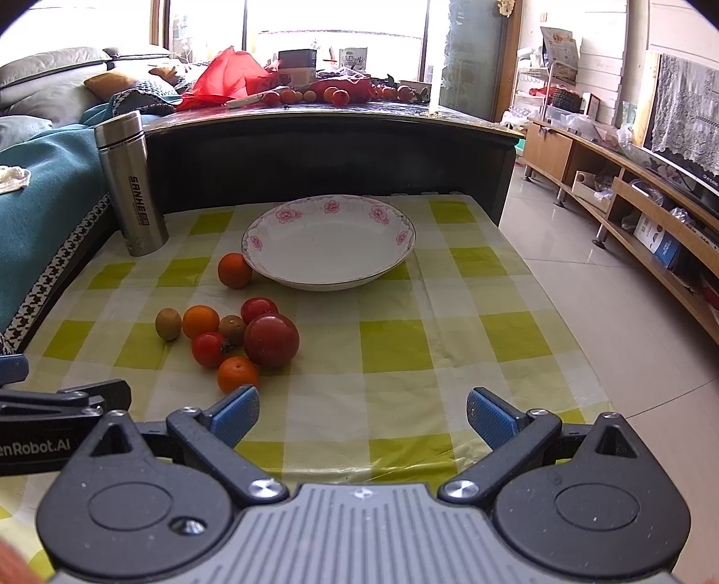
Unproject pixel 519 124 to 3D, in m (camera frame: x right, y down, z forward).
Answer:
(1.029, -1.228, 1.764)

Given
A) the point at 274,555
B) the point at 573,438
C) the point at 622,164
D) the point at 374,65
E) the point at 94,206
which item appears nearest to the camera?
the point at 274,555

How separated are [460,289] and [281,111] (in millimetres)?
336

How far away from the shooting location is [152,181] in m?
0.342

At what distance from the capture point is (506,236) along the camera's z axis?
45.98 inches

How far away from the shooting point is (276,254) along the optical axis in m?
0.357

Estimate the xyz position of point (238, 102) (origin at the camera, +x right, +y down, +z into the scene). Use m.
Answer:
(-0.224, -0.380, 0.489)

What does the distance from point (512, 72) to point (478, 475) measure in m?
3.054

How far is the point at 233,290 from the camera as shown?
0.324 m

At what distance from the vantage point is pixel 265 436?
0.211 meters

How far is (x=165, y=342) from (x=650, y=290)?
142.3cm

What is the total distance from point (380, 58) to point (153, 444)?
2968mm

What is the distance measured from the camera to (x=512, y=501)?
0.050 meters

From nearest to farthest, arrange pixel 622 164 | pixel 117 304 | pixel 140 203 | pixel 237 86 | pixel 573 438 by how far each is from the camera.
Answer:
pixel 573 438 → pixel 117 304 → pixel 140 203 → pixel 237 86 → pixel 622 164

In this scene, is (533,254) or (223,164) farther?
(533,254)

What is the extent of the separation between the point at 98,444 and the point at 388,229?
35.8 centimetres

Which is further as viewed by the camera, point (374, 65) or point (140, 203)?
point (374, 65)

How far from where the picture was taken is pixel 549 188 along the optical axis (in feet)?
5.460

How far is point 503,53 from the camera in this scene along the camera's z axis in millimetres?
2032

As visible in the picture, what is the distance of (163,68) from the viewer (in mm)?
1275

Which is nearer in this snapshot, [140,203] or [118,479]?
[118,479]

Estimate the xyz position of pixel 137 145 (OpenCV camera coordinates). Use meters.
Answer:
(-0.267, -0.197, 0.294)

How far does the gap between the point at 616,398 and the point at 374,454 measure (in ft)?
2.346
